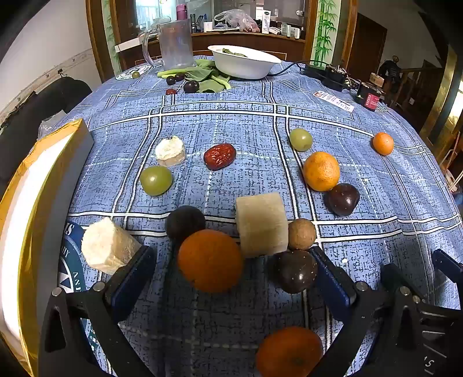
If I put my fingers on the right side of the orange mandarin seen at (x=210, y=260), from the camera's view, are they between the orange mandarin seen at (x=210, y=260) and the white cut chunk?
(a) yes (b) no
(b)
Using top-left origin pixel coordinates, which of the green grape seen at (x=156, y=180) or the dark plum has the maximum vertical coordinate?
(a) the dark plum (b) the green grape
(a)
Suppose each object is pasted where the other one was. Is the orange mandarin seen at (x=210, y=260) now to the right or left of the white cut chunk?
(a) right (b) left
(b)
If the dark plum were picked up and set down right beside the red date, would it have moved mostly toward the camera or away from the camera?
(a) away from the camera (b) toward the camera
(a)
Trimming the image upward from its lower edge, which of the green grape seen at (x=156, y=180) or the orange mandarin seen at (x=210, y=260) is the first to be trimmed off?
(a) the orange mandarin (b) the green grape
(a)
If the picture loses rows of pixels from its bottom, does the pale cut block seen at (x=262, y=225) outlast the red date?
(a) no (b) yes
(a)
